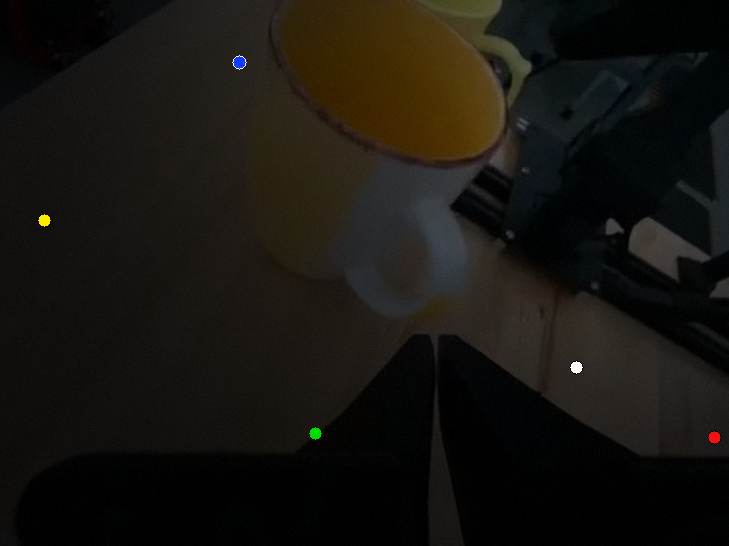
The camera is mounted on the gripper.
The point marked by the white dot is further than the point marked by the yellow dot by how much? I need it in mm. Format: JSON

{"estimate_mm": 261}

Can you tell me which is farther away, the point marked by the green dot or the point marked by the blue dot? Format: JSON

{"estimate": "point marked by the blue dot"}

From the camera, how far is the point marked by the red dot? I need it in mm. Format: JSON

{"estimate_mm": 476}

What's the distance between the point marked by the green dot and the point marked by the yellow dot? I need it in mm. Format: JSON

{"estimate_mm": 130}

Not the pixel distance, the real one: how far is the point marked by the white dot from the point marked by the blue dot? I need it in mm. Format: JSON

{"estimate_mm": 384}

